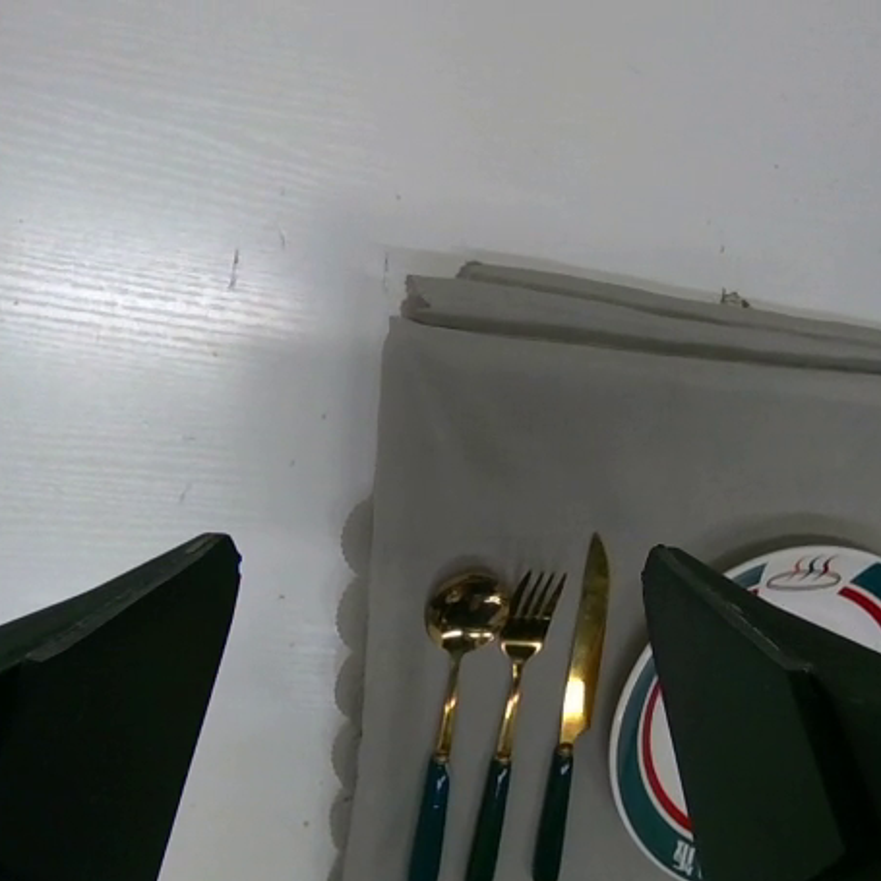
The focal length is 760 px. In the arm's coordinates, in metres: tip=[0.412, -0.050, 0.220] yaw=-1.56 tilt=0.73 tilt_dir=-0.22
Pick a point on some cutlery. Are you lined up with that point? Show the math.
Cutlery: pixel (533, 605)
Spot straight below the gripper: (367, 434)
Error right in the picture ≈ 0.076 m
Error up in the picture ≈ -0.082 m
Picture right, in the arm's axes = (cos(yaw), sin(yaw)) = (cos(-1.56), sin(-1.56)) = (0.011, -1.000)
Picture up, in the arm's axes = (-sin(yaw), cos(yaw)) = (1.000, 0.011)
Move = error right × picture right + error up × picture up = 0.076 × (0.011, -1.000) + (-0.082) × (1.000, 0.011) = (-0.081, -0.077) m
Target = tip + move = (0.412, -0.050) + (-0.081, -0.077) = (0.331, -0.127) m
Length of the move = √((-0.081)² + (-0.077)²) = 0.112 m
Lined up (within 0.02 m)? 0.112 ≥ 0.02, so no
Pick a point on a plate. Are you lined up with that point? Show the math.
Plate: pixel (850, 591)
Spot straight below the gripper: (367, 434)
Error right in the picture ≈ 0.246 m
Error up in the picture ≈ -0.085 m
Picture right, in the arm's axes = (cos(yaw), sin(yaw)) = (cos(-1.56), sin(-1.56)) = (0.011, -1.000)
Picture up, in the arm's axes = (-sin(yaw), cos(yaw)) = (1.000, 0.011)
Move = error right × picture right + error up × picture up = 0.246 × (0.011, -1.000) + (-0.085) × (1.000, 0.011) = (-0.082, -0.247) m
Target = tip + move = (0.412, -0.050) + (-0.082, -0.247) = (0.330, -0.297) m
Length of the move = √((-0.082)² + (-0.247)²) = 0.260 m
Lined up (within 0.02 m)? 0.260 ≥ 0.02, so no
